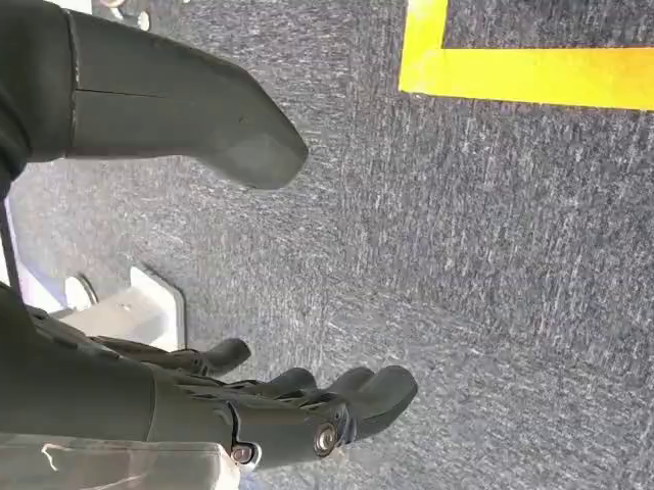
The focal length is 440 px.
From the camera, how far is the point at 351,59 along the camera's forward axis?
713 millimetres

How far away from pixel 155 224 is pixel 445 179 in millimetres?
866

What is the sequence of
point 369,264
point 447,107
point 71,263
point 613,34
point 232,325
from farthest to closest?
point 71,263, point 232,325, point 369,264, point 447,107, point 613,34

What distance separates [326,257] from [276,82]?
13.45 inches

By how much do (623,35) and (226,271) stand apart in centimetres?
83.9

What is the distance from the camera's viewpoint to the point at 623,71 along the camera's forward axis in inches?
19.58

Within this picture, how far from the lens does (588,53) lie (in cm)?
51.4

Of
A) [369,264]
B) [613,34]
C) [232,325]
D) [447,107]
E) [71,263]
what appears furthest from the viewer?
[71,263]

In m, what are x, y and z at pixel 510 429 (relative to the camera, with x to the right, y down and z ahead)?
(0.271, 0.274, 0.670)

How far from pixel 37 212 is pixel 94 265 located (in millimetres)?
615

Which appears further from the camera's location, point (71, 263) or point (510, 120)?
point (71, 263)

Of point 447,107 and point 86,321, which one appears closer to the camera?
point 447,107

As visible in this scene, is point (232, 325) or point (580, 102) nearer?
point (580, 102)

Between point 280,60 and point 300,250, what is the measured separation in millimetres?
357

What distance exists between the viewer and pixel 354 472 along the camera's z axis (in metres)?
0.909

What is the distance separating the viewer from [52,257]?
191.1 centimetres

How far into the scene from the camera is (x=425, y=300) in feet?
2.359

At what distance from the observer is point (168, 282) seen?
4.077 feet

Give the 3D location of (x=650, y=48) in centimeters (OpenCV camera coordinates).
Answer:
(33.4, -20.4, 48.0)

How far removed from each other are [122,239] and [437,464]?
3.698 ft

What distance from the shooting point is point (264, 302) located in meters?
0.979

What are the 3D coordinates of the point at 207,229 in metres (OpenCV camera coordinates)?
(-0.290, -0.038, 1.057)

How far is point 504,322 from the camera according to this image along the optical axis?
64.2cm
